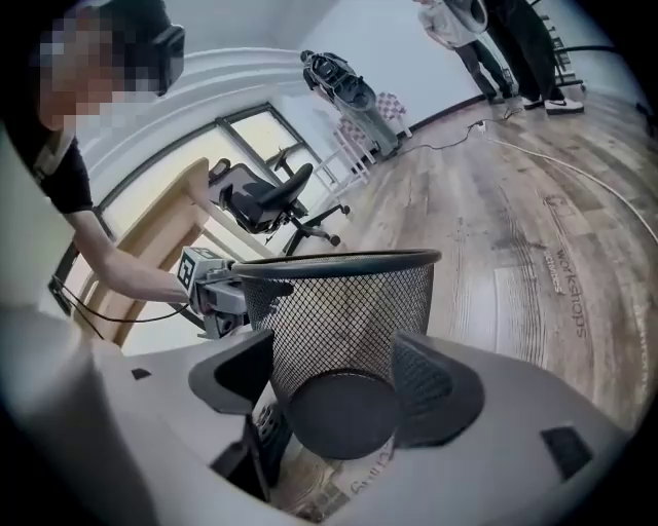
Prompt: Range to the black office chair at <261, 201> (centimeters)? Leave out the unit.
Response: 71.4

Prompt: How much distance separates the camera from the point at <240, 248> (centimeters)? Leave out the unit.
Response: 148.7

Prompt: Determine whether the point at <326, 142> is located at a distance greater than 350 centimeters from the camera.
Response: No

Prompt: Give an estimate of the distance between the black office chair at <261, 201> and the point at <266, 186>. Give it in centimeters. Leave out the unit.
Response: 61.2

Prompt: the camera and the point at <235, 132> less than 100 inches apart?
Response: Yes

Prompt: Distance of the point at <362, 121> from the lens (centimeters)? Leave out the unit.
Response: 143.1

